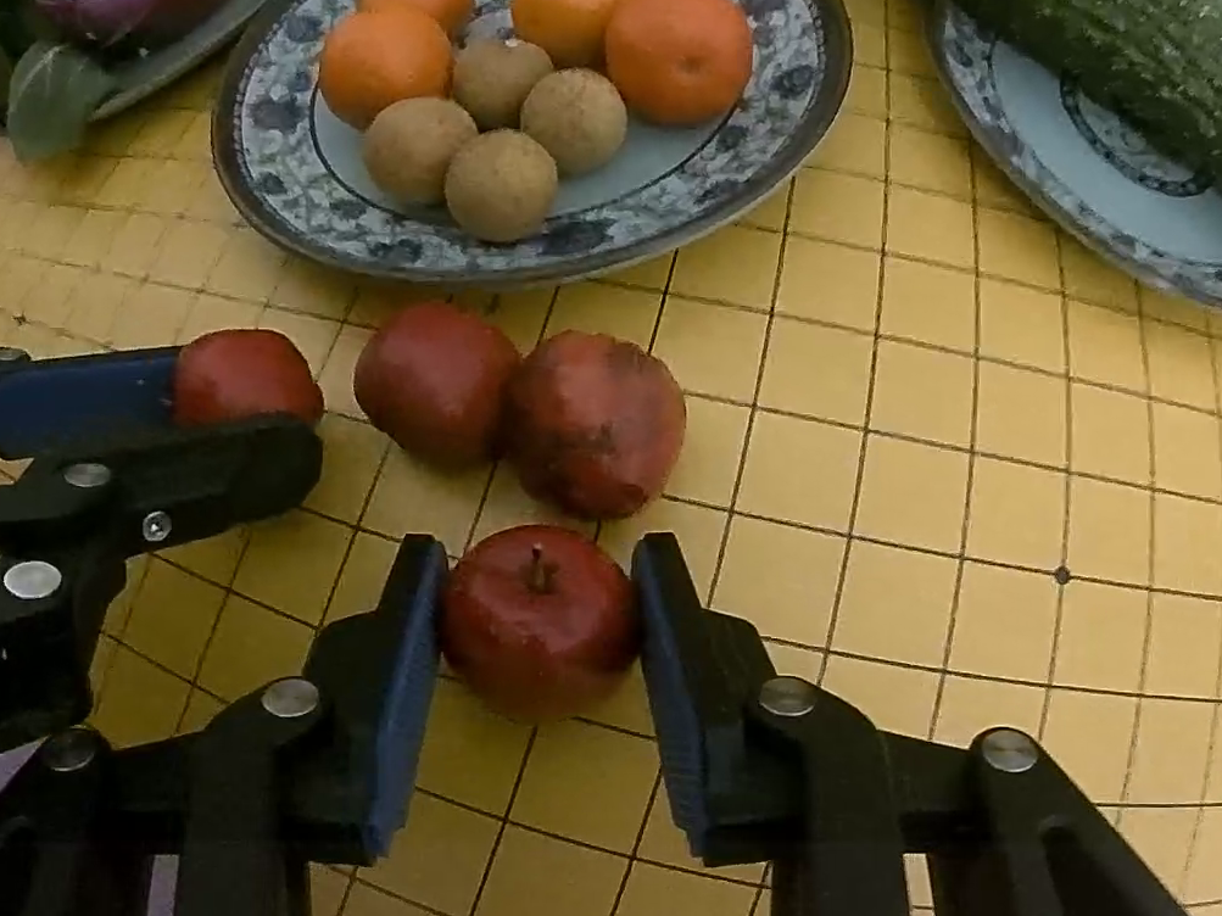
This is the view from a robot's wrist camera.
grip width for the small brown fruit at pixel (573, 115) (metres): 0.024
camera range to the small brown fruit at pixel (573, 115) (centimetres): 15.8
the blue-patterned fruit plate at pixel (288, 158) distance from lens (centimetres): 18.9
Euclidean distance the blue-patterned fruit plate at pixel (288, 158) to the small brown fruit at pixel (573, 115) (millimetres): 82
